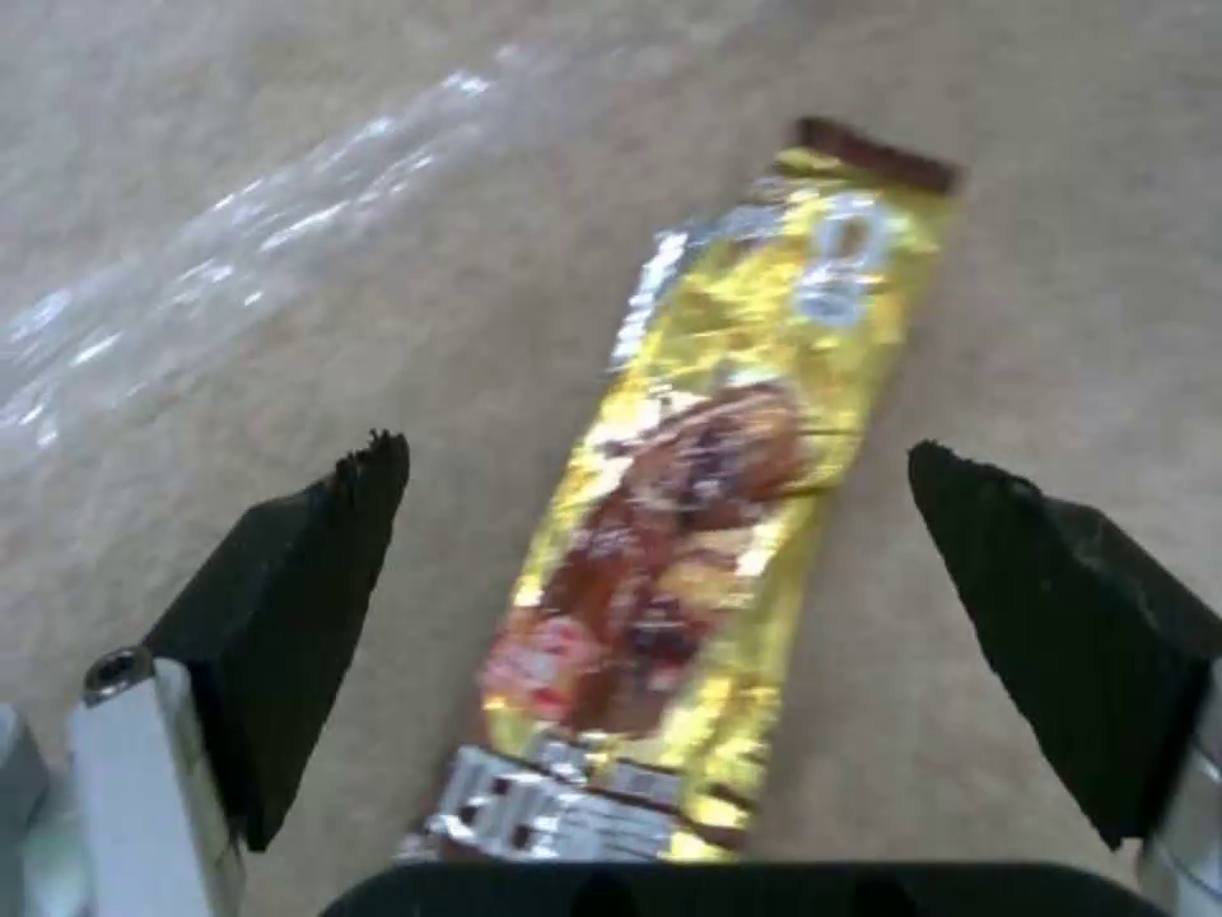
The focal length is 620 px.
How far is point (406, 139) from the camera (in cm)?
24.8
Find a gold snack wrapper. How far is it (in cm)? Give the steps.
Pixel: (634, 673)
Edge pixels: (566, 467), (806, 568)
Apparent size = sqrt((806 - 566)^2 + (568 - 467)^2) = 260 px
Real size ≈ 7.3 cm
Distance = focal length * real size / apparent size = 620 * 7.3 / 260 = 17.4 cm
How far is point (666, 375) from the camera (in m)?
0.19
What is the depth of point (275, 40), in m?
0.27
